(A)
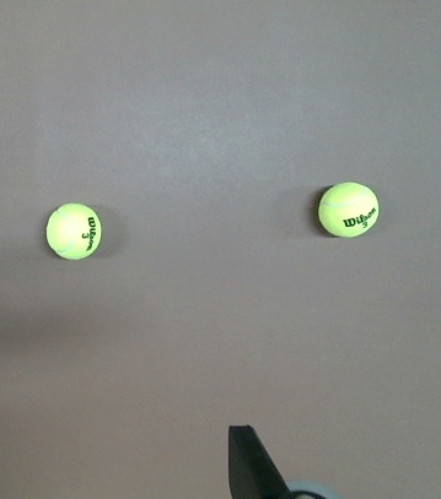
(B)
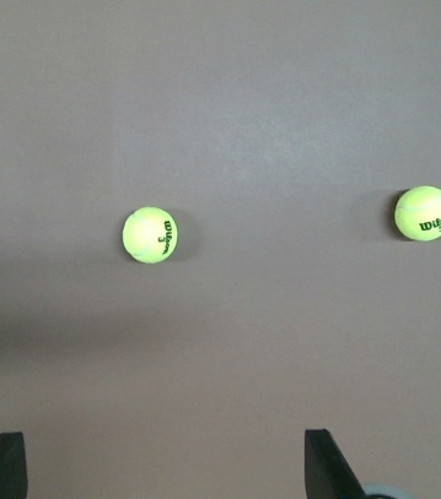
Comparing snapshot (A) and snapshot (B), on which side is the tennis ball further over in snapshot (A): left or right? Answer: left
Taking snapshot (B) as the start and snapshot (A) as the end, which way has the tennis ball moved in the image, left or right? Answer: left
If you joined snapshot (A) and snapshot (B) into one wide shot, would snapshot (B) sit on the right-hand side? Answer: no
